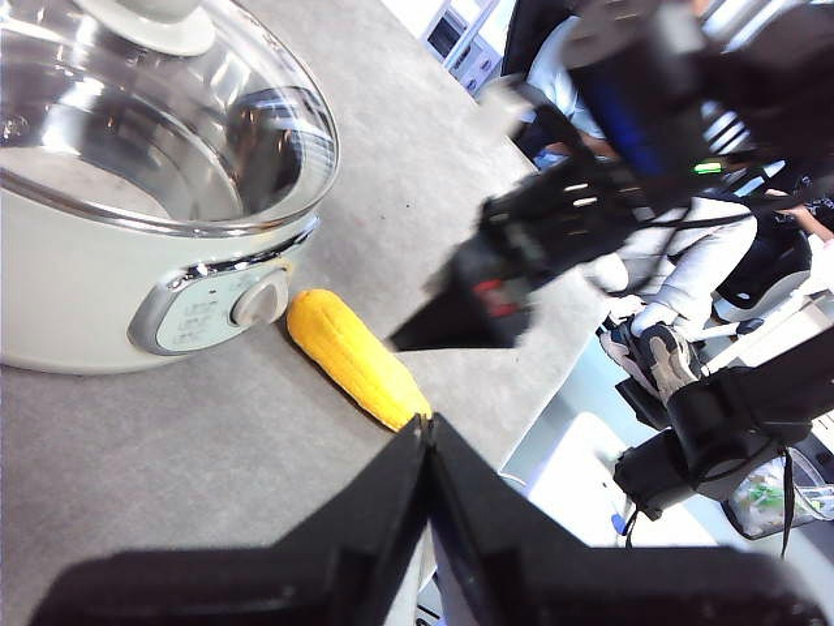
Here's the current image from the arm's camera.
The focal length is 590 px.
<question>The lid near (x=158, y=119) left of the gripper? Return a boolean.</question>
<answer>True</answer>
<question>The corn near (x=353, y=357) left of the gripper? Return a boolean.</question>
<answer>True</answer>
<question>I want to know how far the lid near (x=158, y=119) is from the camera. Don't use digits.</question>
<answer>Three hundred ninety-nine millimetres</answer>
<question>Would the corn near (x=353, y=357) remain out ahead of the end effector after it moves 400 millimetres forward? Return a boolean.</question>
<answer>False</answer>
